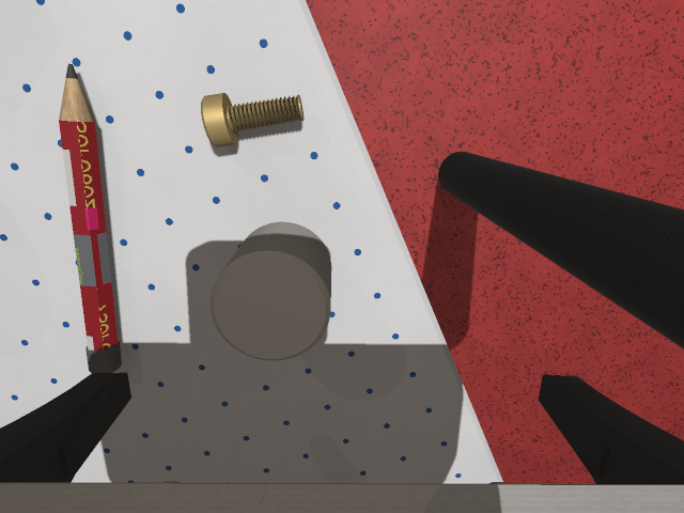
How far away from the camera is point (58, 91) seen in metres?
0.14

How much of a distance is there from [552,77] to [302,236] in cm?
88.9

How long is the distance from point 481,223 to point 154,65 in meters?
0.87

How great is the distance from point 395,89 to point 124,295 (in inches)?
30.99

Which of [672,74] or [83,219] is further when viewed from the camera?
[672,74]

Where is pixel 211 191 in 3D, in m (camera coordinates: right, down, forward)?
(-0.044, -0.022, 0.146)

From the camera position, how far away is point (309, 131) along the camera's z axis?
0.14 m

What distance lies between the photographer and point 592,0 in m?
0.80

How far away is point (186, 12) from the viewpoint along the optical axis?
0.13 metres

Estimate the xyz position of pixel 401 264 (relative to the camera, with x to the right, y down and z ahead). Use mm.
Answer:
(21, 3, 155)

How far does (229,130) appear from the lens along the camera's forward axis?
12.8 centimetres

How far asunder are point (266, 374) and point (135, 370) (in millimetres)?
51

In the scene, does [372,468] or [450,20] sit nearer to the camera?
[372,468]

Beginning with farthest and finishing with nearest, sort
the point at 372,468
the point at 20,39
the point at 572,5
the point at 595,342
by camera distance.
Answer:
the point at 595,342
the point at 572,5
the point at 372,468
the point at 20,39

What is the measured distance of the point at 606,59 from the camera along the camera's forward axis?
0.83 m

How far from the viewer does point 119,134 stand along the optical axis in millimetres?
140

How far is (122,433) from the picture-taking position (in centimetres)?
17.6
